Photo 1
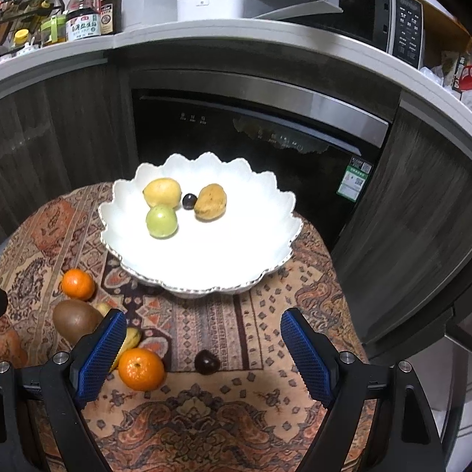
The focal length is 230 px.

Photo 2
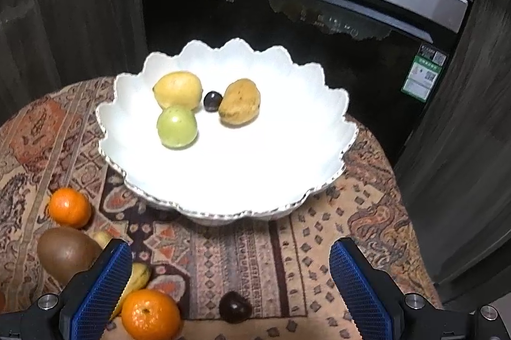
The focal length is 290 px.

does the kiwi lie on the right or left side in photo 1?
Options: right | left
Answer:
left
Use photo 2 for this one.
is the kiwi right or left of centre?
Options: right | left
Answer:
left
